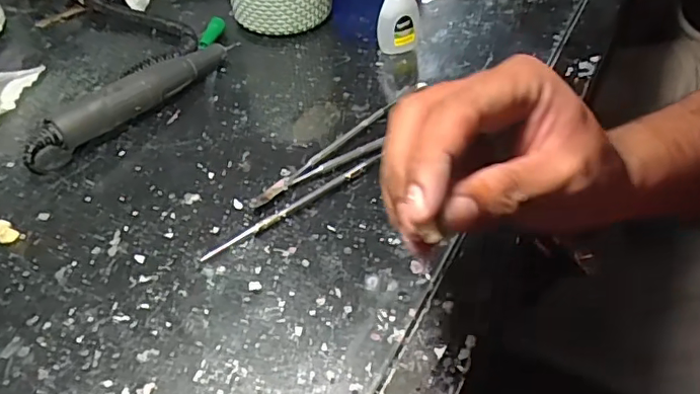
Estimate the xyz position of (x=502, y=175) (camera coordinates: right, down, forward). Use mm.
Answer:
(56, -8, 211)

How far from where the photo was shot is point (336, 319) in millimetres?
298

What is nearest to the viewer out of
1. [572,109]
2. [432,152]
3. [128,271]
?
[432,152]

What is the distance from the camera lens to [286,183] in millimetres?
361

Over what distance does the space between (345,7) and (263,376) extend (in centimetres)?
36.4

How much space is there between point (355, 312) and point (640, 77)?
66.6 centimetres

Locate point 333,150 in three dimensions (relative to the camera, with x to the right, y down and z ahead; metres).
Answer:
(-0.011, -0.031, 0.382)

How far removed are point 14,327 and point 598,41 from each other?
463 mm

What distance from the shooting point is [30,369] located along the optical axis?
286 mm

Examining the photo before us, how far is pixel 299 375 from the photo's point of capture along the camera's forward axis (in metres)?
0.279

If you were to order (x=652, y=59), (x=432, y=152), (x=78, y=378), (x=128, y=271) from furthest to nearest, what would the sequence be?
(x=652, y=59)
(x=128, y=271)
(x=78, y=378)
(x=432, y=152)

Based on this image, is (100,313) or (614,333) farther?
(614,333)

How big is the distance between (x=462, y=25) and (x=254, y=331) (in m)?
0.331

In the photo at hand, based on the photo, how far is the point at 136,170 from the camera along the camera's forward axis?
0.382 m

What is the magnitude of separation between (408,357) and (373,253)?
0.065 meters

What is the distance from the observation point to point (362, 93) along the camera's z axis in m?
0.433

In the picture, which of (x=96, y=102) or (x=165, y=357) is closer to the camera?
(x=165, y=357)

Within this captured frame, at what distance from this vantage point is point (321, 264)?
32.4cm

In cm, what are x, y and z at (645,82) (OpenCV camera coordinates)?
(41.3, -16.0, 78.9)

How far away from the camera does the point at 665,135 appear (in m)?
0.296

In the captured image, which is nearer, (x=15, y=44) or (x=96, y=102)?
(x=96, y=102)

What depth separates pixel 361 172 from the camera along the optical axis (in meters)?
0.370
